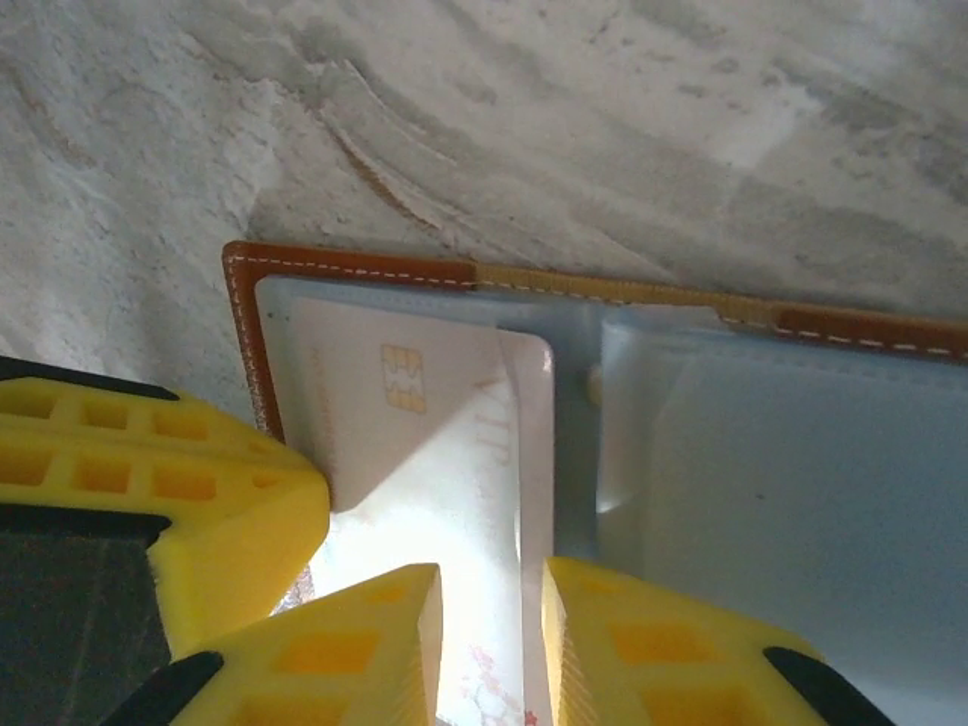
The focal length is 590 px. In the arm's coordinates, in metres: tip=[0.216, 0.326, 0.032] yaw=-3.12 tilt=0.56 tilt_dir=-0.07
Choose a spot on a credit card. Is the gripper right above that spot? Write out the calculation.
Credit card: pixel (440, 439)
Going straight down, the gripper lands at: (518, 556)
Gap right in the image ≈ -0.015 m
Gap up in the image ≈ 0.018 m
Image right, in the arm's axes = (cos(yaw), sin(yaw)) = (cos(-3.12), sin(-3.12)) = (-1.000, -0.022)
Image up, in the arm's axes = (-sin(yaw), cos(yaw)) = (0.022, -1.000)
Move = gap right × image right + gap up × image up = -0.015 × (-1.000, -0.022) + 0.018 × (0.022, -1.000) = (0.015, -0.018) m
Goal = tip + move = (0.216, 0.326) + (0.015, -0.018) = (0.231, 0.308) m
Length of the move = √(0.015² + (-0.018)²) = 0.023 m
Lined up (within 0.02 m)? 0.023 ≥ 0.02, so no
